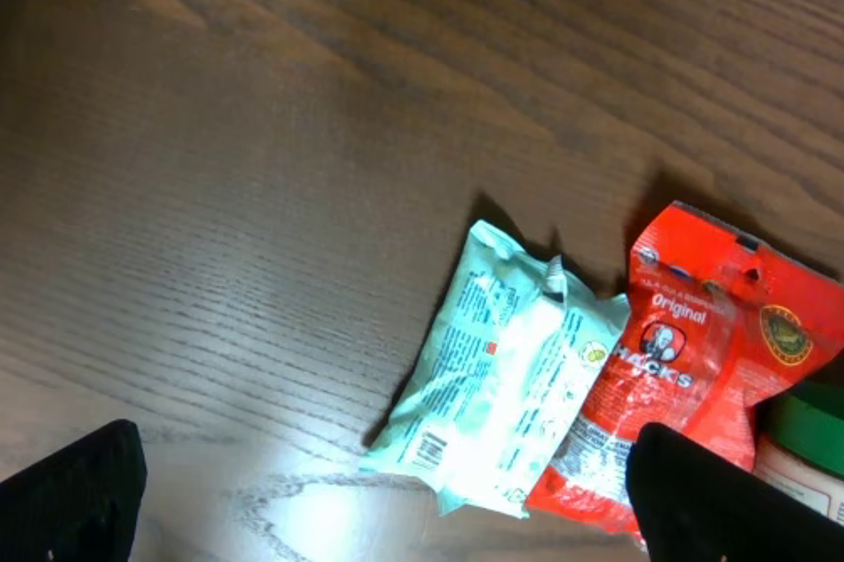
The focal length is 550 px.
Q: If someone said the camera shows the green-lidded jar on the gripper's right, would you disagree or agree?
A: Agree.
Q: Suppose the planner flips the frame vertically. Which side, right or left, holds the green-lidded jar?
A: Right.
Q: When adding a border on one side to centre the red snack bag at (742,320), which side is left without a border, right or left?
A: Left.
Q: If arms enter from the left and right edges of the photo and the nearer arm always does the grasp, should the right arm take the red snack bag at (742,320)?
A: Yes.
